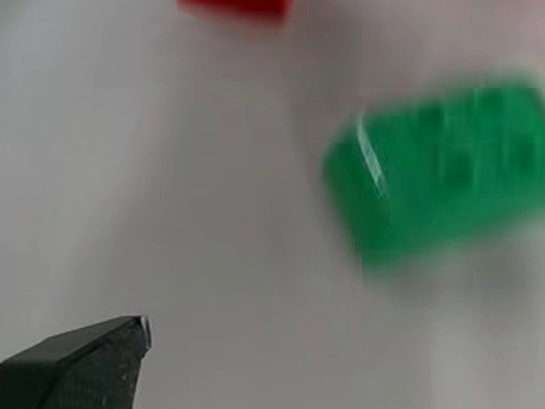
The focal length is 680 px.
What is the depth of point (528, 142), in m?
0.168
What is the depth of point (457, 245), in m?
0.175
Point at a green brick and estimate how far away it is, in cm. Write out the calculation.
Pixel: (449, 168)
Opposite edges: (431, 99), (475, 233)
Apparent span = √((475 − 431)² + (233 − 99)²) = 141 px
Actual span ≈ 3.5 cm
Distance = focal length × actual span / apparent span = 680 × 3.5 / 141 = 16.9 cm
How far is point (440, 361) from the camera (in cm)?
16.4
